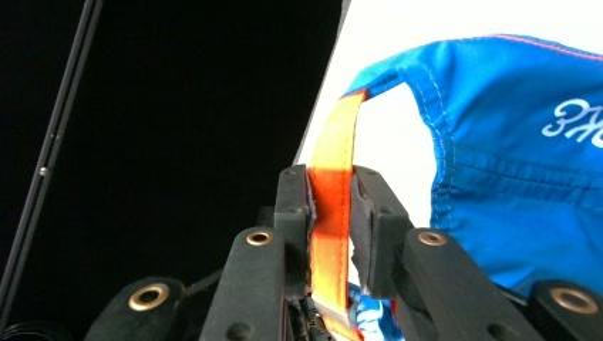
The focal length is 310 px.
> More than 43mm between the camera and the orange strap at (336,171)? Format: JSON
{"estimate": true}
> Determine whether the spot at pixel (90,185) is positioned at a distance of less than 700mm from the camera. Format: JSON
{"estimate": false}
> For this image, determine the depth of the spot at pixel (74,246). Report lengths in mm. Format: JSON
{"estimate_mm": 1011}
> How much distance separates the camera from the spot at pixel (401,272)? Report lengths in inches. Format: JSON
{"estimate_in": 2.9}
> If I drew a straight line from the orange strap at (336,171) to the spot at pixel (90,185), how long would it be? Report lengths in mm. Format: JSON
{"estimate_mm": 1124}
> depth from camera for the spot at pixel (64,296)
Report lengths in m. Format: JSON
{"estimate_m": 1.033}
